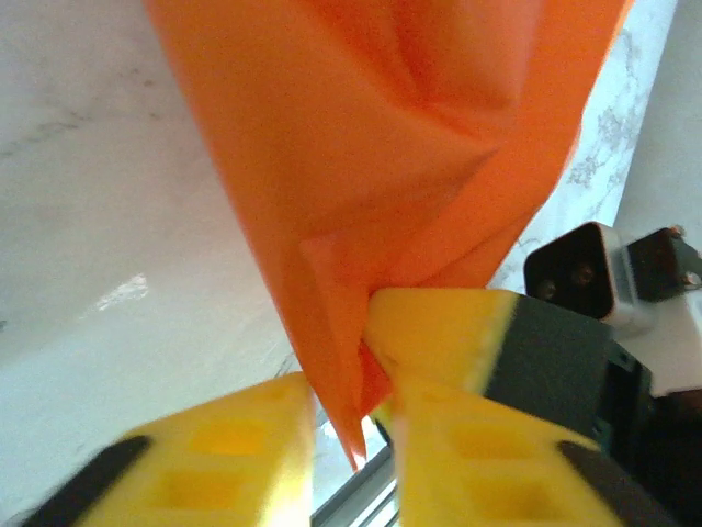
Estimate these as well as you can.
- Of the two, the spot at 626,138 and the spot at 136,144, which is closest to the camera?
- The spot at 136,144
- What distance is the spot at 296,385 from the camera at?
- About 0.084m
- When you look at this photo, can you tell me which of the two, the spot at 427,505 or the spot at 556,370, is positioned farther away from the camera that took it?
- The spot at 556,370
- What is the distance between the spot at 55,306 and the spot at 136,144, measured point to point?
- About 0.040m
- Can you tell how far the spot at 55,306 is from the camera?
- About 0.094m
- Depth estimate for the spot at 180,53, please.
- About 0.094m
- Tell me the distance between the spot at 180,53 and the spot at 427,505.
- About 0.101m
